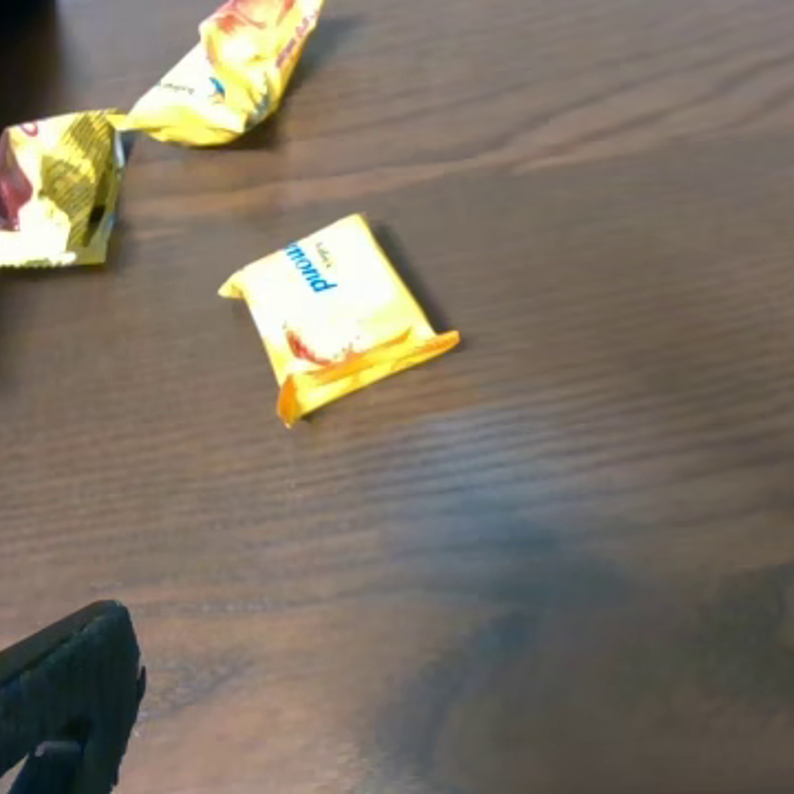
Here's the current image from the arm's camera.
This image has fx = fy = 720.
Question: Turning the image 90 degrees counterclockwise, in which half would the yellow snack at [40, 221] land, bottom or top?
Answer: bottom

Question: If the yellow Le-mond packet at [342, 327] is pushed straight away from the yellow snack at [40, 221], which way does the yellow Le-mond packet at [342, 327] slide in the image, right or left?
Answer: right

